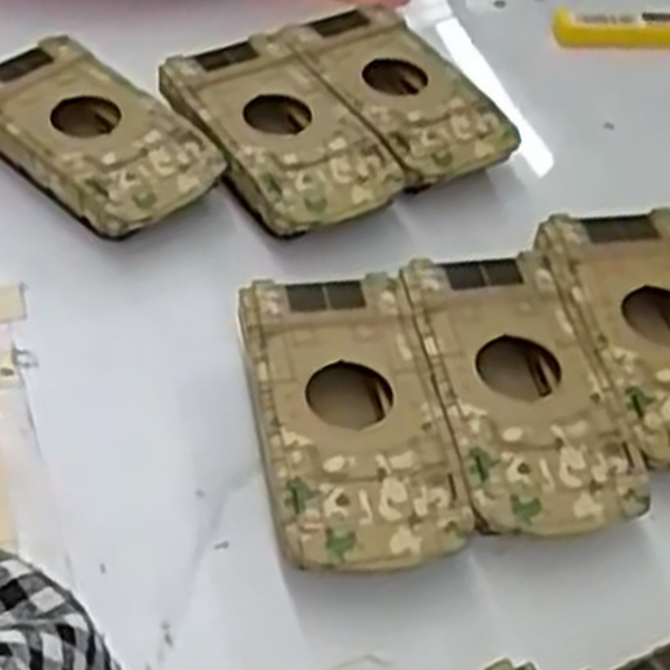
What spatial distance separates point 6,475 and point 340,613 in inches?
4.06

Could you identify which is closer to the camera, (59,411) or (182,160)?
(59,411)

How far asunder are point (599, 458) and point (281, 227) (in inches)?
5.15

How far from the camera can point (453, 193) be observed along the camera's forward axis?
429 millimetres

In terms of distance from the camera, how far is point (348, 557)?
30.6cm

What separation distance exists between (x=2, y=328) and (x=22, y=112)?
0.278 ft

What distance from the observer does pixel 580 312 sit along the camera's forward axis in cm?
36.8

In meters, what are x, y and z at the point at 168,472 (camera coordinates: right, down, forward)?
(-0.047, 0.039, 0.339)

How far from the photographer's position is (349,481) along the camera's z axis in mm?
318

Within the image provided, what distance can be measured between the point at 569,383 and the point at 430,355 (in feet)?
0.131

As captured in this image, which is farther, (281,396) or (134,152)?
(134,152)

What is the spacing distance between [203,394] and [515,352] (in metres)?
0.093

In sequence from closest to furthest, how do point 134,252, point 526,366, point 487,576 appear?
1. point 487,576
2. point 526,366
3. point 134,252

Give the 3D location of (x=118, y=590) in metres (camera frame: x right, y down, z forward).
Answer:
(-0.057, 0.067, 0.318)

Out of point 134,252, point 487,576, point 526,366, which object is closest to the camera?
point 487,576

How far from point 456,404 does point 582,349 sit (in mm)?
45

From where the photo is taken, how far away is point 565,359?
35.4cm

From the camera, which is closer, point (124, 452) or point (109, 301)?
point (124, 452)

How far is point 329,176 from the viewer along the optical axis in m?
0.406

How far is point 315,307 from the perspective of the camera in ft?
1.176

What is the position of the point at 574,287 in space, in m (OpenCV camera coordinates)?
(0.073, -0.015, 0.374)

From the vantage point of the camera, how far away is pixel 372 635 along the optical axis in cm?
31.1

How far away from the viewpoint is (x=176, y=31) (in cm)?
52.4
